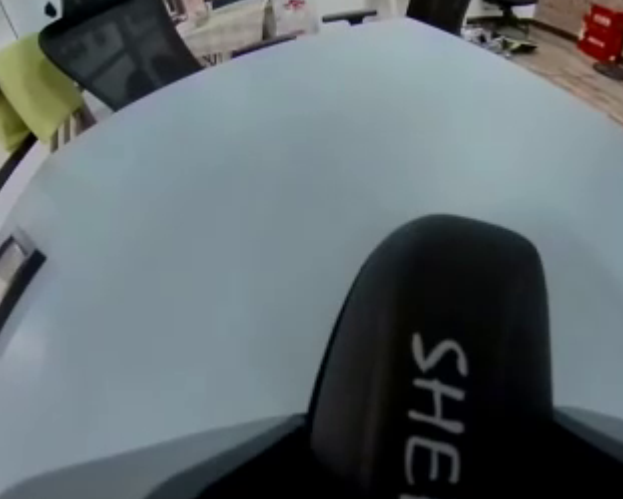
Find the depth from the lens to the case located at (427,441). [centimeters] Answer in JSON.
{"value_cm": 6.8}
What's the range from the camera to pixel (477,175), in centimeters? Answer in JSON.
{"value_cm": 17.3}
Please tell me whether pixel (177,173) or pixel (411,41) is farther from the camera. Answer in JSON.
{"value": "pixel (411,41)"}
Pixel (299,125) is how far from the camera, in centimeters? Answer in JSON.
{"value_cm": 28.0}
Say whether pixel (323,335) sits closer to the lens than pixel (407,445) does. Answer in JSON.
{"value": false}
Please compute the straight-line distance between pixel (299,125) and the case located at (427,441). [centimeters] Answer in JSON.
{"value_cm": 27.3}
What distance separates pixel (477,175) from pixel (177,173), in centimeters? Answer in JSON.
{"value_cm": 26.3}
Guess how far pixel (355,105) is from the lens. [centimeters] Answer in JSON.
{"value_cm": 27.8}
